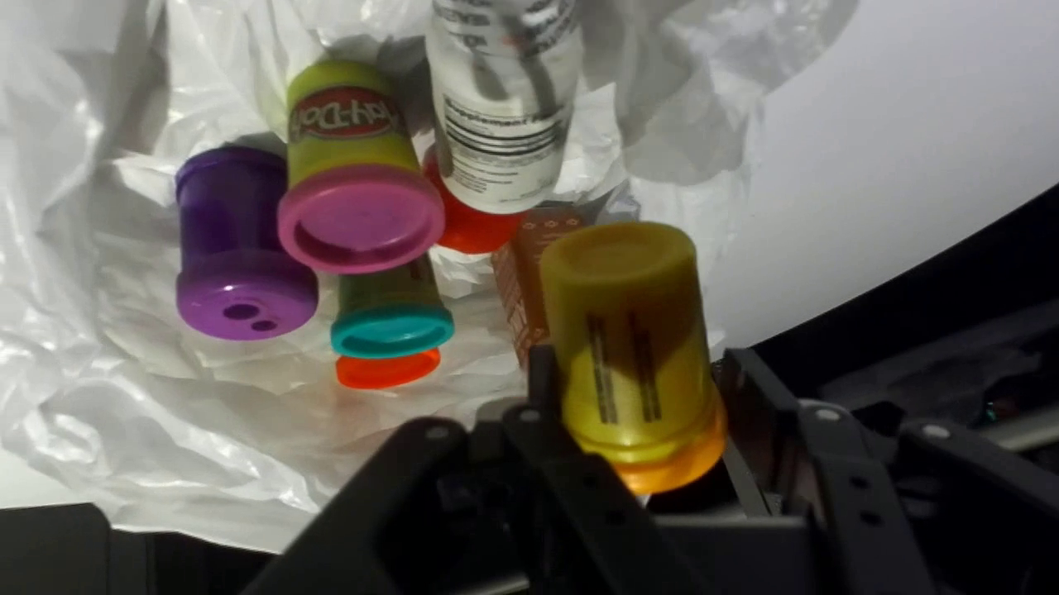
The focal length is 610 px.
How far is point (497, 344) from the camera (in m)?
0.353
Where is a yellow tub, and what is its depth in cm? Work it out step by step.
Position in the image: (628, 347)
Edges: (608, 225), (658, 493)
Size in pixels = sqrt((658 - 608)^2 + (493 - 225)^2) = 273 px
True size: about 6.7 cm
Distance from the camera = focal length * true size / size in pixels = 610 * 6.7 / 273 = 15.0 cm
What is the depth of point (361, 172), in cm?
17.6
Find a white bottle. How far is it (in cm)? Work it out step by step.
Position in the image: (505, 107)
Edges: (433, 107), (572, 107)
Size in pixels = 572 - 433 = 139 px
True size: about 4.3 cm
Distance from the camera = focal length * true size / size in pixels = 610 * 4.3 / 139 = 18.9 cm
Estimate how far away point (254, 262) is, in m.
0.200
